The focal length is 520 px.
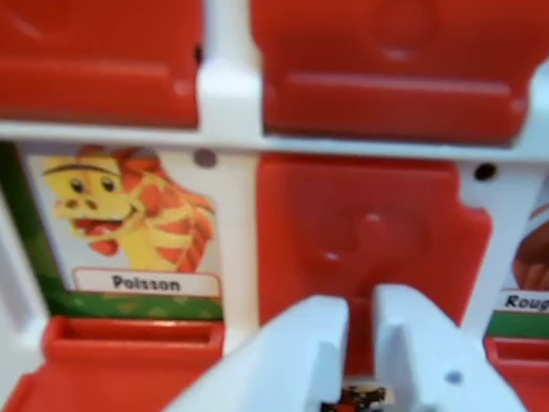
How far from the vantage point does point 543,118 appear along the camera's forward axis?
1.93 inches

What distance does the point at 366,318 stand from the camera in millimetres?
68

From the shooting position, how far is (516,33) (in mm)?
45

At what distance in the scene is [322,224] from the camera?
0.197 feet

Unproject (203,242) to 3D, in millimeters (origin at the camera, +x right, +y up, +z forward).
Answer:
(-10, -5, 73)

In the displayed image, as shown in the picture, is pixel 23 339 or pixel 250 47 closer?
pixel 250 47

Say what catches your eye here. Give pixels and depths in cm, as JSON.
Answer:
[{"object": "white board", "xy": [230, 95], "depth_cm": 5.1}]

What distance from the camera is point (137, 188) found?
6.8cm

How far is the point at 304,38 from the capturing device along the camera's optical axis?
0.05 meters

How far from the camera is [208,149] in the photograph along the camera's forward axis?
0.193 feet

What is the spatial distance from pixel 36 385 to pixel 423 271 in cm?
5.3

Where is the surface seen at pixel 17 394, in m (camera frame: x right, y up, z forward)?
(-0.033, -0.025, 0.069)

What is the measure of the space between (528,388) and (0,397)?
7.8cm

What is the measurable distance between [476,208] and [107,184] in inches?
1.79

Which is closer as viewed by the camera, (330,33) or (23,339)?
(330,33)

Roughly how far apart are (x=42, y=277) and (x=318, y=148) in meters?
0.05

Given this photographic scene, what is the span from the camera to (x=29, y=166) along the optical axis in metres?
0.07

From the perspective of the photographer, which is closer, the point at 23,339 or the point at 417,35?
the point at 417,35
